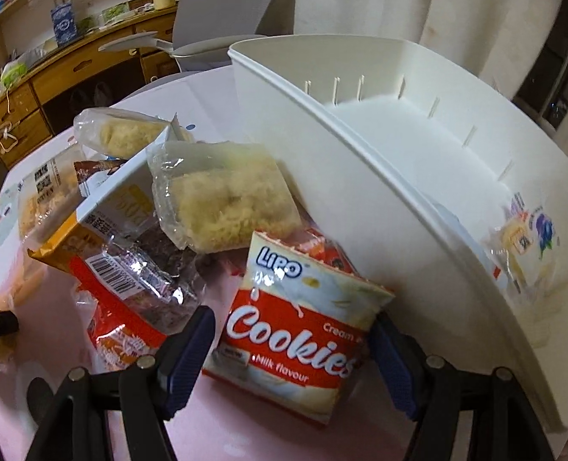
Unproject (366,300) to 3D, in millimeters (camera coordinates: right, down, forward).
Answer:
(34, 29, 101)

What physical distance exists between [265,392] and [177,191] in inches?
4.20

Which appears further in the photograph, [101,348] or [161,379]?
[101,348]

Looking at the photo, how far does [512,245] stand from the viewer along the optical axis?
0.427ft

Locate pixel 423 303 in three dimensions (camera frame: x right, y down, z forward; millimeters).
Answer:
(61, 31, 98)

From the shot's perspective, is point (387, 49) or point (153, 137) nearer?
point (153, 137)

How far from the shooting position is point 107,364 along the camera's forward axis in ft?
0.33

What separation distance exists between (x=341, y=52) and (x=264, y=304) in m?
0.26

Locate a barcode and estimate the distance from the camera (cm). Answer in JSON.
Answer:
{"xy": [114, 274], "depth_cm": 12.1}

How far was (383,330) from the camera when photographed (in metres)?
0.09

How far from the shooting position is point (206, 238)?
0.394 feet

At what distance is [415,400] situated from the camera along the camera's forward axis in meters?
0.06

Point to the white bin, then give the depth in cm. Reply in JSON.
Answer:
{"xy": [373, 186], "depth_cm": 9.7}

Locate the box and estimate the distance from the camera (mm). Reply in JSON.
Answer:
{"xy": [90, 221], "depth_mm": 124}

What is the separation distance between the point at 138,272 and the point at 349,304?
0.11 m

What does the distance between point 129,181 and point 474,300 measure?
0.576ft

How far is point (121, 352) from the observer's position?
0.330 ft

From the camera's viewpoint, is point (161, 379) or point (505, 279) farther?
point (505, 279)

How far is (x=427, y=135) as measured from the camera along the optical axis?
254 millimetres

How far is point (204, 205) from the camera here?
0.13m
